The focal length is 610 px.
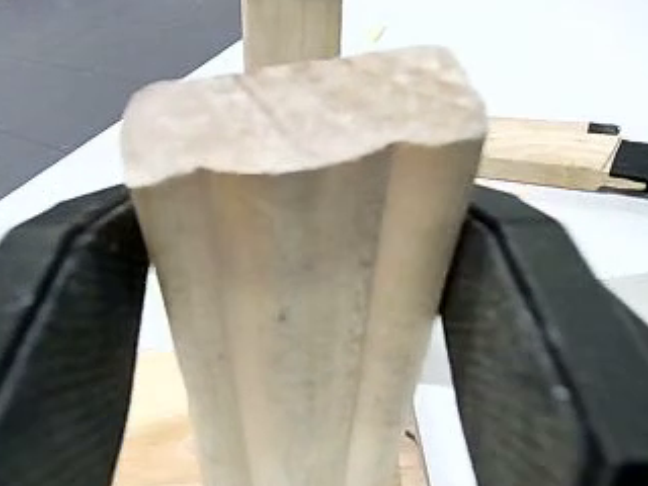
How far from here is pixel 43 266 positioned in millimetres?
68

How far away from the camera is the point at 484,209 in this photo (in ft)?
0.256

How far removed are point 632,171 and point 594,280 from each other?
33.4 centimetres

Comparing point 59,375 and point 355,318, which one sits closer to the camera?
point 59,375

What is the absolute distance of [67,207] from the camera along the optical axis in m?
0.078

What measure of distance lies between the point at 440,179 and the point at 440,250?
0.012 meters

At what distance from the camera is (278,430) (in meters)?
0.111

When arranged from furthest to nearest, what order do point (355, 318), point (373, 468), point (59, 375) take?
1. point (373, 468)
2. point (355, 318)
3. point (59, 375)

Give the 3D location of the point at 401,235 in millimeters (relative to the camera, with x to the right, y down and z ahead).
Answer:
(10, -1, 80)

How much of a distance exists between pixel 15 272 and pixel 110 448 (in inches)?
1.06

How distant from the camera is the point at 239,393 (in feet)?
0.337

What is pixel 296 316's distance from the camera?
0.089m

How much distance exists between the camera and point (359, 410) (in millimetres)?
109

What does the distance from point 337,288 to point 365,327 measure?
1.0 cm

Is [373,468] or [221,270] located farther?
[373,468]

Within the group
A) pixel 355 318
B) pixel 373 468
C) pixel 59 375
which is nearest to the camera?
pixel 59 375

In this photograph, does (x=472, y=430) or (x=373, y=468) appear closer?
(x=472, y=430)

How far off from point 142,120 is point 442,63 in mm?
41

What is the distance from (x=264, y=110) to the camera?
0.079 metres

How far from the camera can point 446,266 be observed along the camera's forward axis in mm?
86

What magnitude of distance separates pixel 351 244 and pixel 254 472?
64 mm

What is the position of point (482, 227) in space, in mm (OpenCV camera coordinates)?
(20, -2, 77)

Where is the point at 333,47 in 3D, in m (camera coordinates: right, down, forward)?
(0.004, -0.079, 0.240)
